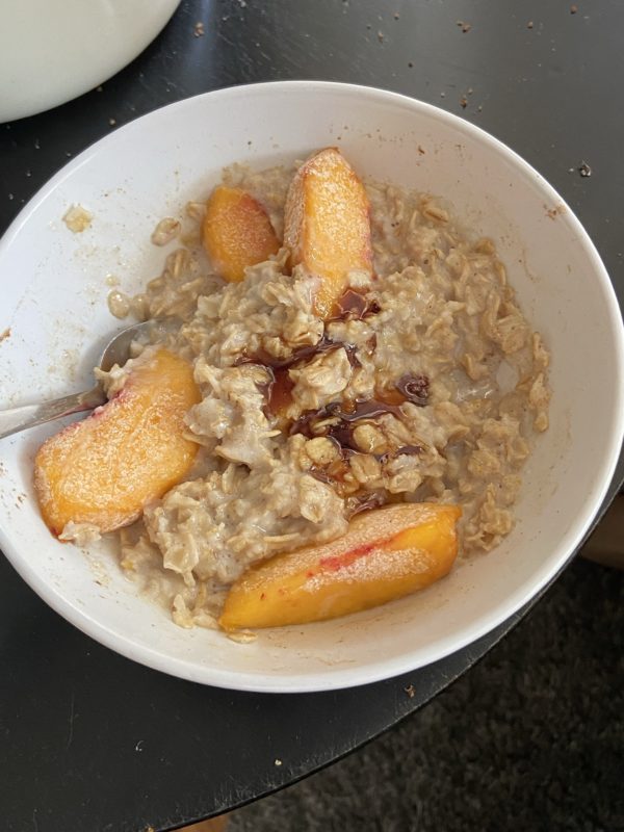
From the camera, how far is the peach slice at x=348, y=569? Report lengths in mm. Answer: 341 millimetres
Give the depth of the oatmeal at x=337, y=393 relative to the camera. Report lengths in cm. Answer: 36.0 centimetres
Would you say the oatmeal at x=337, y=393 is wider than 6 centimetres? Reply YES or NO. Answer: YES
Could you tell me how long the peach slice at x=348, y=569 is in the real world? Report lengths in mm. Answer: 65 millimetres
